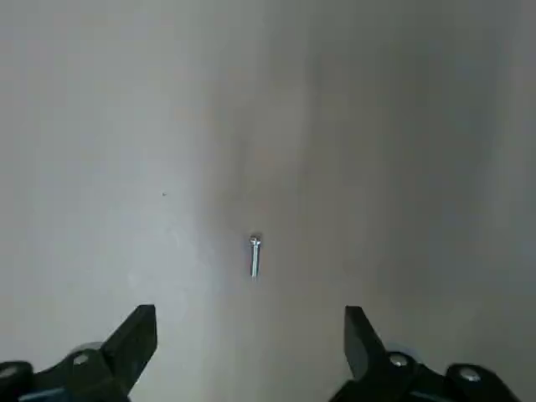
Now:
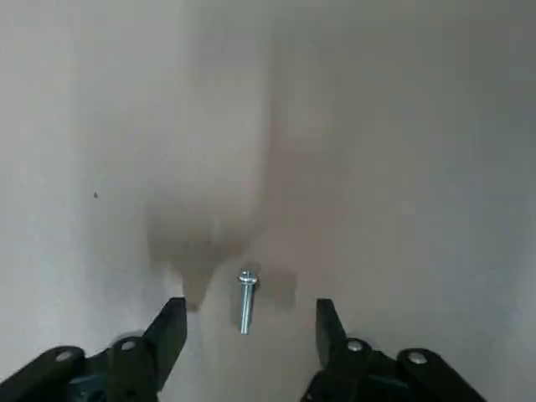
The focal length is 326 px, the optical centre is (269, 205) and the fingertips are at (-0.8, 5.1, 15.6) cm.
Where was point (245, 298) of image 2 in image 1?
[254, 255]
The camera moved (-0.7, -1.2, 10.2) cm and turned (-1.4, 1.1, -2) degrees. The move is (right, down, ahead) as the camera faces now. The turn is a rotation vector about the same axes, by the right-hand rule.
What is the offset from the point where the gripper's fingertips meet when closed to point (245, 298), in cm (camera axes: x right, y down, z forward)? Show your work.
In image 1: (254, 255)
Lens distortion: small
Without the rotation = (254, 255) rotated by (1.4, -1.1, 2) degrees = (246, 246)
Parallax in y = 246 − 298 = -52 px
Pixels from centre = 246 − 205 = 41 px
Depth = (focal length × move down − pixels from centre × move ahead) ÷ parallax = (326 × (-1.2) − 41 × 10.2) ÷ (-52) = (-391.2 − 418.2) ÷ (-52) = -809.4 ÷ (-52) = 15.6 cm
Right of the camera = (x − centre x) × depth ÷ focal length = (245 − 269) × 15.6 ÷ 326 = -1.1 cm
Down from the camera = (y − centre y) × depth ÷ focal length = (298 − 205) × 15.6 ÷ 326 = 4.5 cm
Offset = (right, down, depth) − fingertips = (-1.1, 4.5, 15.6) − (-0.8, 5.1, 15.6) = (-0.3, -0.6, 0.0) cm
Is that point where the fingertips would close? yes
